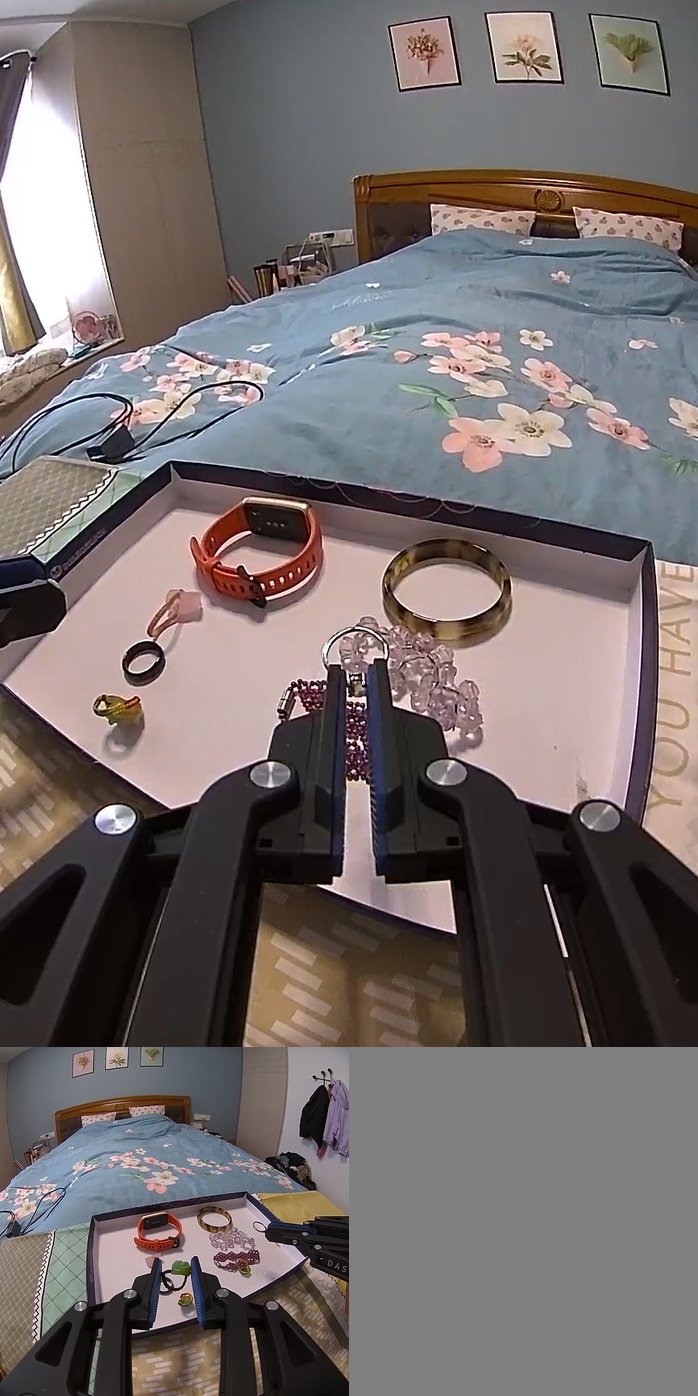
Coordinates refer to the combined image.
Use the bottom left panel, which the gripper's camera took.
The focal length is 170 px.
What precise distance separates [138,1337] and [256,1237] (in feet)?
0.761

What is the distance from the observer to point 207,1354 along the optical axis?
0.405 feet

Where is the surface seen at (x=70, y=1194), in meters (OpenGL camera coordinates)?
(-0.335, 0.085, -0.450)

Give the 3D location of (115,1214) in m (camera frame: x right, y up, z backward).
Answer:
(-0.094, 0.010, -0.252)

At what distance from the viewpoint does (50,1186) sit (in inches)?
24.40

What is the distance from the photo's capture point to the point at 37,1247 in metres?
0.213

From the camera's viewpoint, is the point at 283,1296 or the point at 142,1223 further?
the point at 142,1223

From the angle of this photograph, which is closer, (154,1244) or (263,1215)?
(154,1244)

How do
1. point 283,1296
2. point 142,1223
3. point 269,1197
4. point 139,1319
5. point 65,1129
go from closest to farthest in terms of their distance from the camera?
point 139,1319 → point 283,1296 → point 142,1223 → point 269,1197 → point 65,1129

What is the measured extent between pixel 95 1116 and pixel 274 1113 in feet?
7.164

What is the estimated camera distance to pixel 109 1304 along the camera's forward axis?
65 millimetres

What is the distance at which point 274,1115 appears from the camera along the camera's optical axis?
4.794 ft

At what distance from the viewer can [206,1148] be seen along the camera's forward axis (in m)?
1.038

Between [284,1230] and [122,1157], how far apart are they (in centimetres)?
69.6

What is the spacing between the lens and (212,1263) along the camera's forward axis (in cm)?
21.6

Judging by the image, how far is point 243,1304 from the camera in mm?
65

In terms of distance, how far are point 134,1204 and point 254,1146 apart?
223.7cm
